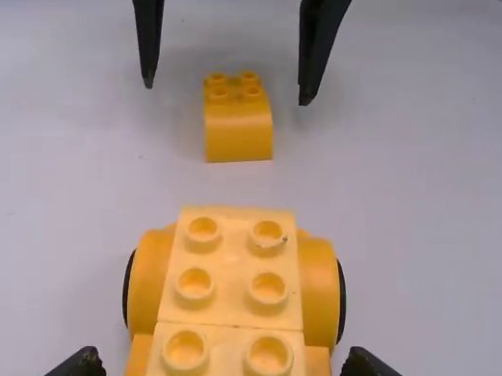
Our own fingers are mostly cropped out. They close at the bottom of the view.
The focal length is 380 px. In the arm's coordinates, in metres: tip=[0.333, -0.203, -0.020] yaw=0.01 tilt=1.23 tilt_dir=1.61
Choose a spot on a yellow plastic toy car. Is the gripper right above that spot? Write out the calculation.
Yellow plastic toy car: pixel (232, 262)
Where the gripper would land: (221, 368)
Gap right in the image ≈ 0.005 m
Gap up in the image ≈ 0.016 m
Image right, in the arm's axes = (cos(yaw), sin(yaw)) = (cos(0.01), sin(0.01)) = (1.000, 0.010)
Image up, in the arm's axes = (-sin(yaw), cos(yaw)) = (-0.010, 1.000)
Move = gap right · image right + gap up · image up = 0.005 · (1.000, 0.010) + 0.016 · (-0.010, 1.000) = (0.005, 0.016) m
Target = tip + move = (0.333, -0.203) + (0.005, 0.016) = (0.338, -0.187) m
Distance to move = √(0.005² + 0.016²) = 0.017 m
Lined up (within 0.02 m)? 0.017 < 0.02, so yes
